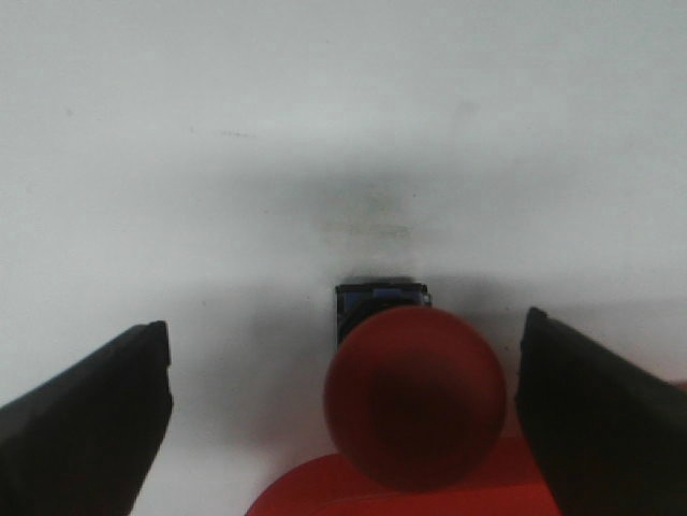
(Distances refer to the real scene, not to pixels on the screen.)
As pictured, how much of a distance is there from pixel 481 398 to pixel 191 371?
4.24 inches

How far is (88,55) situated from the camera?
0.180m

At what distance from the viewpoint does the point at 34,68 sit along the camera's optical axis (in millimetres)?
179

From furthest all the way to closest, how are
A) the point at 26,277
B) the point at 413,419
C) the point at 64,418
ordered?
1. the point at 26,277
2. the point at 413,419
3. the point at 64,418

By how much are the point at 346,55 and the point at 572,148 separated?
0.291 ft

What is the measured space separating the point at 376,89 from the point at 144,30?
8.2 cm

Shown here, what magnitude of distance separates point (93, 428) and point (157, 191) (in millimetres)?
109

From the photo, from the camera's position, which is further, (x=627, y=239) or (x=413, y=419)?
(x=627, y=239)

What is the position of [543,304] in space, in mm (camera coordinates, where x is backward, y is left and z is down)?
(-190, -72, 25)

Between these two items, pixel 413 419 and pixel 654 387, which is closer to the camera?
pixel 654 387

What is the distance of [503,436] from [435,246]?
65mm

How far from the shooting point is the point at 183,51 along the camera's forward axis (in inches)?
7.19

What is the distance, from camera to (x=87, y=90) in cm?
18.0

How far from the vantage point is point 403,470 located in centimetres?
10.8

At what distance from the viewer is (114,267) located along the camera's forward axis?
0.588 ft

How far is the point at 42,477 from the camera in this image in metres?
0.072

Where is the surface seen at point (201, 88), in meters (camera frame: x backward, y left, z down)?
(-0.183, 0.049, -0.050)

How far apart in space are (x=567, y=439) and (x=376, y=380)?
1.46 inches

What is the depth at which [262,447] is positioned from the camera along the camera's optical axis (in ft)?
0.593

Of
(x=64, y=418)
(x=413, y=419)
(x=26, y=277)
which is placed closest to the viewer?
(x=64, y=418)

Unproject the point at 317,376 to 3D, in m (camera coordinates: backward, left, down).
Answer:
(-0.183, 0.009, 0.050)

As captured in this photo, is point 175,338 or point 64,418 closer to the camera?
point 64,418

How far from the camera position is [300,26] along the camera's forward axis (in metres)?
0.186
